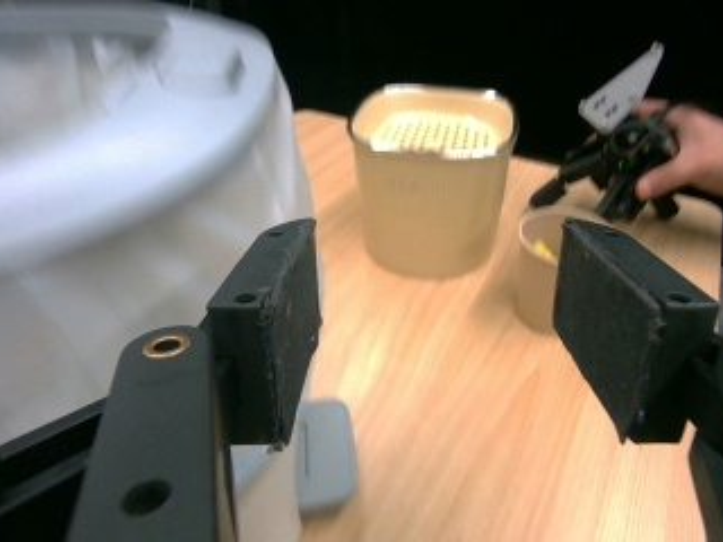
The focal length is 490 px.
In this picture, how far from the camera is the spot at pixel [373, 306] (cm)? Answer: Around 43.2 cm
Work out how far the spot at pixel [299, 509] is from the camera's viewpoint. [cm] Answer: Around 27.1 cm
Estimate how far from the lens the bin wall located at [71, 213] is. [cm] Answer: Around 10.5 cm
